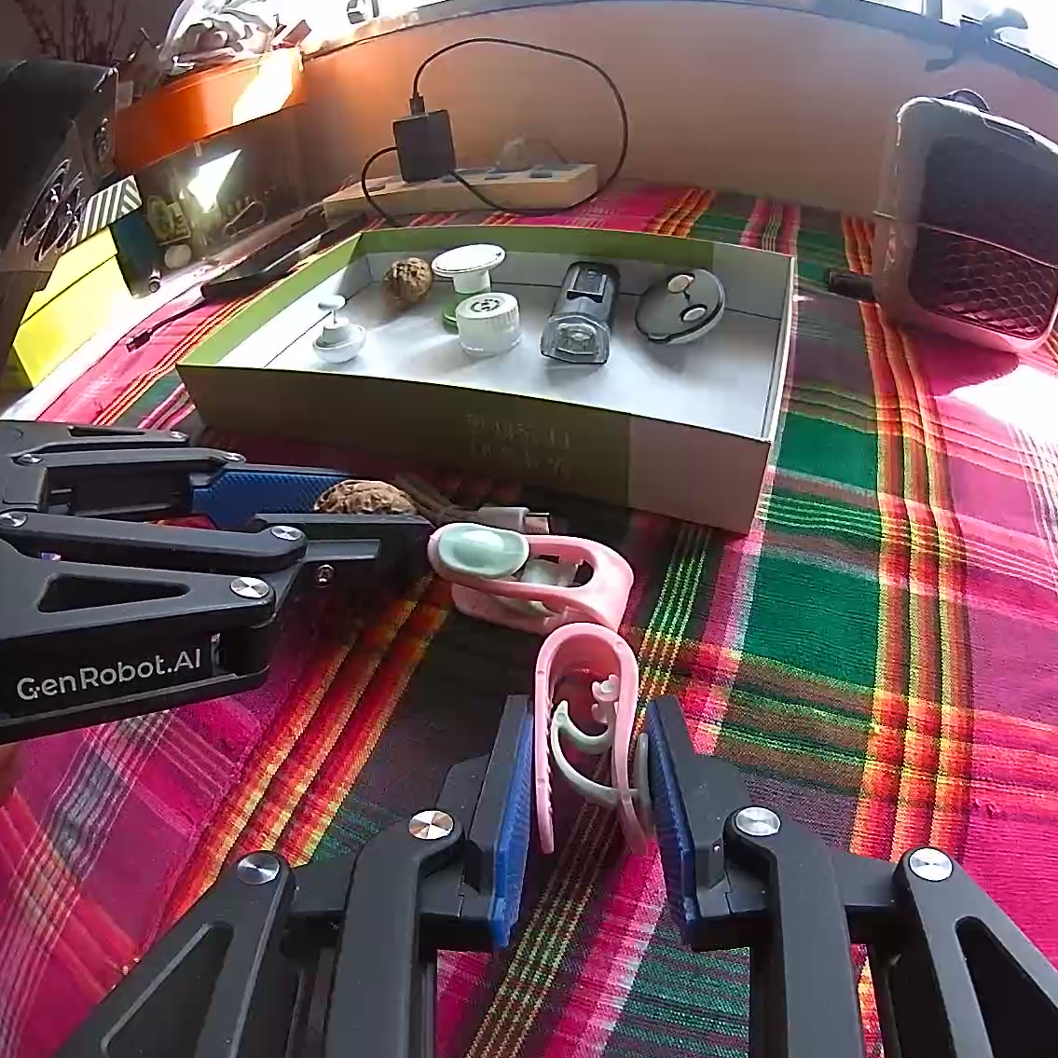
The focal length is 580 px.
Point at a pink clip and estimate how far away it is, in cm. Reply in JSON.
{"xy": [534, 607], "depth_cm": 13.4}
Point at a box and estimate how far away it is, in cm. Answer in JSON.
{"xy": [669, 431], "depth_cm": 14.4}
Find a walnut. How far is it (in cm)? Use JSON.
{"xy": [353, 494], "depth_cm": 14.4}
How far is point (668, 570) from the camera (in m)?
0.156
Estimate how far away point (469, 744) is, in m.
0.127
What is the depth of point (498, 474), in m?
0.181
